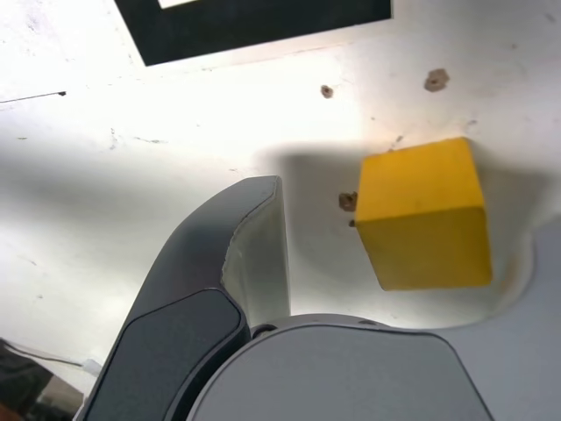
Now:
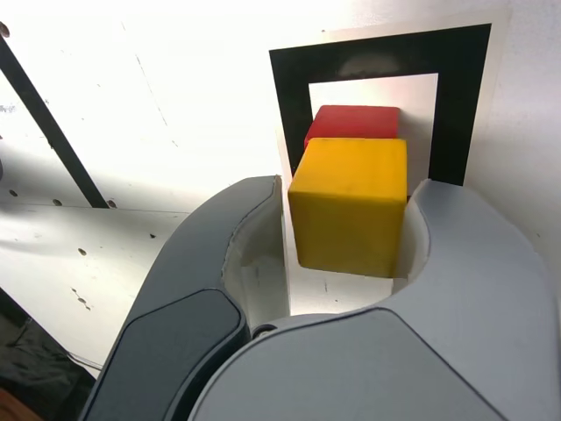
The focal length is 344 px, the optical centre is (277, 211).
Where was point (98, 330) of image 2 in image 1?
[14, 308]
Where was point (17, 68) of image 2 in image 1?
out of view
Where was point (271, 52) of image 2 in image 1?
out of view
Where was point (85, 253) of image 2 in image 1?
out of view
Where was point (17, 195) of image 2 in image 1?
out of view
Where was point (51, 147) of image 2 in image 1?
out of view
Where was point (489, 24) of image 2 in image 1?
out of view
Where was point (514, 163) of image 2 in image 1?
out of view
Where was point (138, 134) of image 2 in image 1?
out of view
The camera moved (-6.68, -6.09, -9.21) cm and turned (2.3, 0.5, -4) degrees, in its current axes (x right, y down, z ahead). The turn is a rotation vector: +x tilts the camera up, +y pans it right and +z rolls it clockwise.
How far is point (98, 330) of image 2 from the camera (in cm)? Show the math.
Match in image 1: (14, 308)
Lens distortion: small
Without the rotation = (14, 308) rotated by (-2.3, -0.5, 4) degrees = (-1, 305)
Disparity in x = -1 - 98 = -99 px
Pixels from centre = -1 - 277 = -278 px
Depth = (focal length * move right - pixels from centre * move ahead) / disparity = (344 * (-6.68) - (-278) * (-9.21)) / (-99) = (-2297.92 - 2560.38) / (-99) = -4858.3 / (-99) = 49.1 cm
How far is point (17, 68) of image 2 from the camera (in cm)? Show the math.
Match in image 1: out of view, so can't triangulate
Depth by eye ~ 22.4 cm
